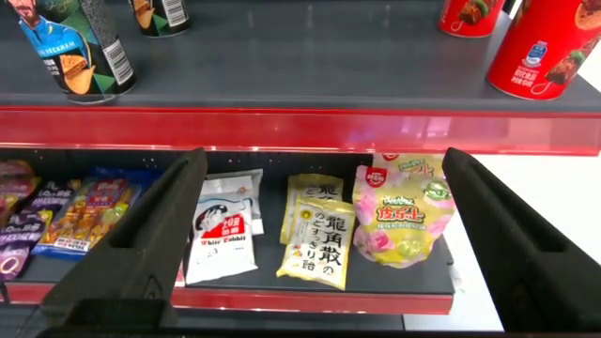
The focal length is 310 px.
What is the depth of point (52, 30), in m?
0.243
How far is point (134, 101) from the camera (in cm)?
29.3
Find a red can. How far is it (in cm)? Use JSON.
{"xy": [545, 47], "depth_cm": 26.0}
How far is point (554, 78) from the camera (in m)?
0.272
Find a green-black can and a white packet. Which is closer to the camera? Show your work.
Green-black can: pixel (71, 47), depth ≈ 25.5 cm
White packet: pixel (223, 239), depth ≈ 65.9 cm
Compare the depths: 25.5 < 65.9
Closer to the camera: green-black can
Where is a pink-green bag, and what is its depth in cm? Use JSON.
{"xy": [404, 210], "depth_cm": 57.3}
